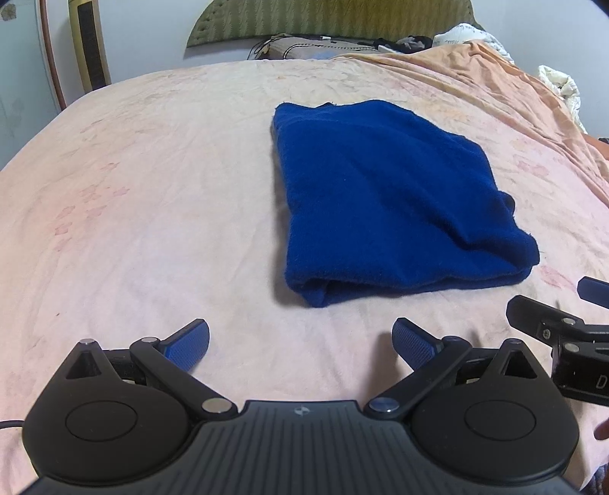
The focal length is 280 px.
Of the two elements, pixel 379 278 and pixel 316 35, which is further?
pixel 316 35

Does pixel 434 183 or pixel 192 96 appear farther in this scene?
pixel 192 96

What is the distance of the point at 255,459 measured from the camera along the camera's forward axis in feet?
0.143

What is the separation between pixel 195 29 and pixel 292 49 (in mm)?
540

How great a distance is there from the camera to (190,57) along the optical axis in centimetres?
108.1

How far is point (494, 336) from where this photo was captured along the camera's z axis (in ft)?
0.503

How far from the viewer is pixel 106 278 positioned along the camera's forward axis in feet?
0.564

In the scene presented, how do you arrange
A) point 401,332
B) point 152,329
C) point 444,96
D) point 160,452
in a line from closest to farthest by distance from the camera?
1. point 160,452
2. point 401,332
3. point 152,329
4. point 444,96

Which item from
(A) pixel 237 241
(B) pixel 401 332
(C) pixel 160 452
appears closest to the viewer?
(C) pixel 160 452

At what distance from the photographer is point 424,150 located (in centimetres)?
24.1

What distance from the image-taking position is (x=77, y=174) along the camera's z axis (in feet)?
0.846

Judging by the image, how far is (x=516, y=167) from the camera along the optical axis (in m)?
0.307

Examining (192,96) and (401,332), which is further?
(192,96)

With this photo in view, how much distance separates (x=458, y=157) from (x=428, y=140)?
3.8 cm

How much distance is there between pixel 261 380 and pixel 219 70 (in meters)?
0.638

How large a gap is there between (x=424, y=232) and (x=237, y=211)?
5.63 inches

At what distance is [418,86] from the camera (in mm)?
495

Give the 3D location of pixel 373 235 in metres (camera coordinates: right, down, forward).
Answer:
(0.043, -0.011, 0.167)

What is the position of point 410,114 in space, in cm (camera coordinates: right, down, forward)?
(13.2, -17.1, 30.1)

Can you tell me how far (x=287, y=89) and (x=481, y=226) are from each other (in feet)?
1.258

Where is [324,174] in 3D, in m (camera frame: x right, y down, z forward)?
(0.015, -0.056, 0.194)

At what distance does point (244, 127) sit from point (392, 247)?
0.248 metres

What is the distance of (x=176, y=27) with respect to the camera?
36.63 inches
